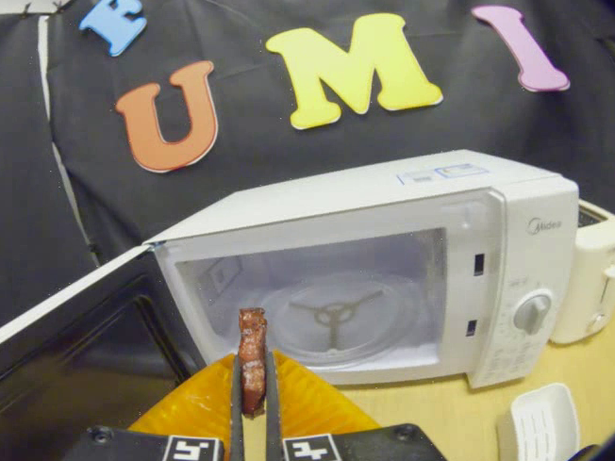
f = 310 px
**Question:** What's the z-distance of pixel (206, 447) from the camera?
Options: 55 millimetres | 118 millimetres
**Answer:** 55 millimetres

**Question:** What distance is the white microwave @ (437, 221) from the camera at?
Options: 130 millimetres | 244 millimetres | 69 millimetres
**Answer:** 244 millimetres

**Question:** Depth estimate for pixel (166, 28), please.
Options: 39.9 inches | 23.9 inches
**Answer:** 23.9 inches

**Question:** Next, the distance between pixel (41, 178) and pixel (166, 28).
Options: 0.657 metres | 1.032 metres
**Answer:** 0.657 metres

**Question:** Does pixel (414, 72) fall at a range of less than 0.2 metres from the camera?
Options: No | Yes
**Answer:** No

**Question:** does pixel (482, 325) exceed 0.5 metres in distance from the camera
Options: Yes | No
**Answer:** No

